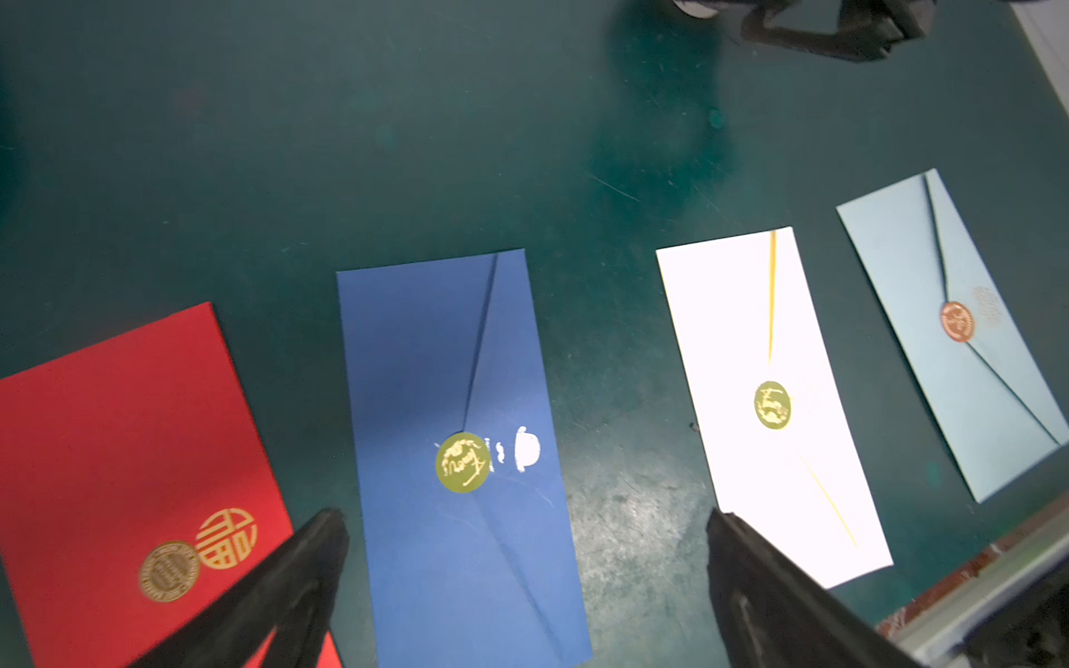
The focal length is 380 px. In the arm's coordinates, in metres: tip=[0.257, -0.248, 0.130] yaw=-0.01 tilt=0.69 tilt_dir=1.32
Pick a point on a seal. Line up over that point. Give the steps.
Seal: pixel (463, 463)
Going straight down, the gripper lands at: (488, 460)
Error right in the image: about -0.013 m
Error up in the image: about 0.000 m
Image right, in the arm's axes = (cos(yaw), sin(yaw)) = (cos(-0.01), sin(-0.01)) = (1.000, -0.010)
Image up, in the arm's axes = (-sin(yaw), cos(yaw)) = (0.010, 1.000)
Move = error right * image right + error up * image up = -0.013 * (1.000, -0.010) + 0.000 * (0.010, 1.000) = (-0.013, 0.000) m
New position = tip + move = (0.257, -0.248) + (-0.013, 0.000) = (0.244, -0.248) m
Distance to move = sqrt((-0.013)^2 + 0.000^2) = 0.013 m
Lined up before moving (within 0.02 m)? 0.013 < 0.02, so yes
